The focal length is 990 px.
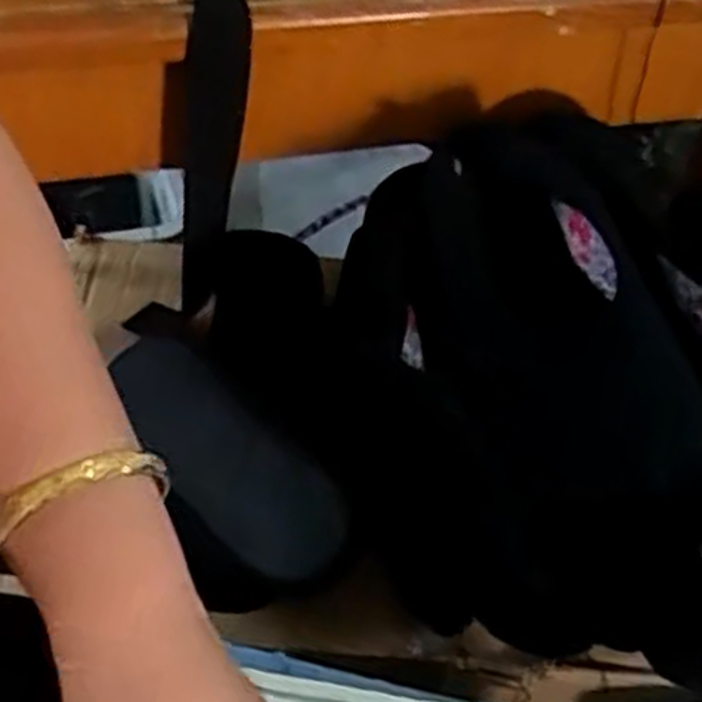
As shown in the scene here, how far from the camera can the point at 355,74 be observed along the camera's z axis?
53.5cm

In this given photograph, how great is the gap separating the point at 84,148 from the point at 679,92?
0.361 m

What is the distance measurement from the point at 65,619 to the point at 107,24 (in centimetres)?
31.2

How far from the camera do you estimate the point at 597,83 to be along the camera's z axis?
0.589 meters

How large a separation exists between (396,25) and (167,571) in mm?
328

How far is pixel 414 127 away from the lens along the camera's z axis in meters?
0.585

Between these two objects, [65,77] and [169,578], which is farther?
[65,77]

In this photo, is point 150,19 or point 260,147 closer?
point 150,19

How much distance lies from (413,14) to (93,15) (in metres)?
0.161

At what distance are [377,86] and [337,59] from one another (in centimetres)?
3.5

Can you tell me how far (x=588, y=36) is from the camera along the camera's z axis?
547 millimetres

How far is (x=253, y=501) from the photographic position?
1.717ft

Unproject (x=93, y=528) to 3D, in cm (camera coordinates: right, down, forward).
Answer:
(-7.3, 5.0, 28.3)

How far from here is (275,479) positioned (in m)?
0.526

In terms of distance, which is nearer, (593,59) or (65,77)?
(65,77)

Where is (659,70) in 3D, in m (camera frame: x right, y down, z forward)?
(0.186, -0.169, 0.582)

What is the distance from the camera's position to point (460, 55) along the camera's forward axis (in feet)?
1.761

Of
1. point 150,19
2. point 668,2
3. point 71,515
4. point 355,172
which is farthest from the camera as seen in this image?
point 355,172

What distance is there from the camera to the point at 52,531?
0.929 feet

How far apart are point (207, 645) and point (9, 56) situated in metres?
0.327

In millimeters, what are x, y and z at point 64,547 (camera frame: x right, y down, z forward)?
(-81, 55, 281)

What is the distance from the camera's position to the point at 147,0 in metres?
0.479

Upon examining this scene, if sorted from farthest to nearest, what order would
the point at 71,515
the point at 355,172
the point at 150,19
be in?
the point at 355,172
the point at 150,19
the point at 71,515
